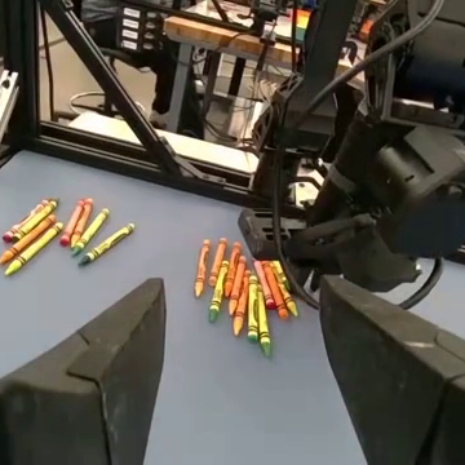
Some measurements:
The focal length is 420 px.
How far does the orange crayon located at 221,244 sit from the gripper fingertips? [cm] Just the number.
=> 38.1
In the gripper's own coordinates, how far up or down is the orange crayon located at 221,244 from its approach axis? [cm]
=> down by 13.4
